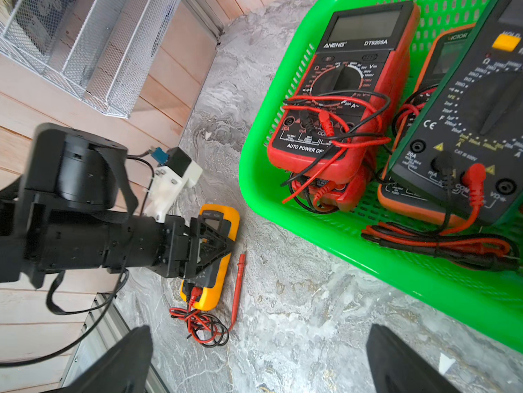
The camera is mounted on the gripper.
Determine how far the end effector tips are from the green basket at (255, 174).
7.2 in
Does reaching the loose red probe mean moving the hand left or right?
left
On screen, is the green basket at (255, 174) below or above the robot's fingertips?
above
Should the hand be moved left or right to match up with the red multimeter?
right
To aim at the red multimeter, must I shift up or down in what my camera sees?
up
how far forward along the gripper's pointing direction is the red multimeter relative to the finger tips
7.2 in
